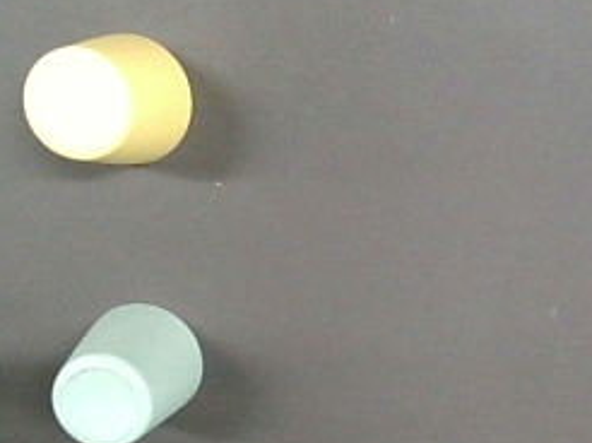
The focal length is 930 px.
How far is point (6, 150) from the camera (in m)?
0.559
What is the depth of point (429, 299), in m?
0.591
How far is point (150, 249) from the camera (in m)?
0.578
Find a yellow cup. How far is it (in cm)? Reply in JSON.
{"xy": [107, 97], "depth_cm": 47.0}
